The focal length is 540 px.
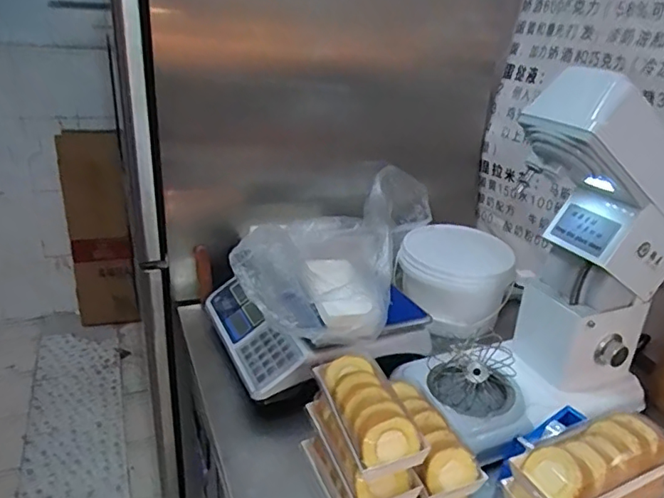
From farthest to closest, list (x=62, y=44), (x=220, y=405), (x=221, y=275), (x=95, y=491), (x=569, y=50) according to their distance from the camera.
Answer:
1. (x=62, y=44)
2. (x=95, y=491)
3. (x=221, y=275)
4. (x=569, y=50)
5. (x=220, y=405)

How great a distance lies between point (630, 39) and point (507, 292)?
1.692ft

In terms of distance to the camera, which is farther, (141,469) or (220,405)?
(141,469)

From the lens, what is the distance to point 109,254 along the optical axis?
2.232 m

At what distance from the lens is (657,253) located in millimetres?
803

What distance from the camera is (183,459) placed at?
1324 mm

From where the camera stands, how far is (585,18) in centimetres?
102.8

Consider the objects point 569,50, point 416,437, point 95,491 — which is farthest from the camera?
point 95,491

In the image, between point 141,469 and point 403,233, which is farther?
point 141,469

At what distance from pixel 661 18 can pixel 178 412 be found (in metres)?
1.269

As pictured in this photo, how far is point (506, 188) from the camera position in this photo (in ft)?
4.147

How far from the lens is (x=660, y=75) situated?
0.905 m

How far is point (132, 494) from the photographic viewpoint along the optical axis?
1.599 metres

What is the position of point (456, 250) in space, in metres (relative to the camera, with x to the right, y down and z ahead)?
(0.260, 0.002, 1.107)

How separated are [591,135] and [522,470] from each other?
41.3 cm

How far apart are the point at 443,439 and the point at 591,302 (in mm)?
343

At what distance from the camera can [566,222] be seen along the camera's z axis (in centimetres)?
83.9

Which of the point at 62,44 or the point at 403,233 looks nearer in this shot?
the point at 403,233

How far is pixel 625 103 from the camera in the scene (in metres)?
0.649

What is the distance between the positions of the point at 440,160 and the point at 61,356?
166.6cm

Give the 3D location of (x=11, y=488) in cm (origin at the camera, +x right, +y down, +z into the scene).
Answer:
(-94.0, 70.4, 160.2)

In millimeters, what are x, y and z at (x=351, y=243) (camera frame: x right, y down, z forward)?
(38, -10, 1036)

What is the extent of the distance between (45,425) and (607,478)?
1802mm
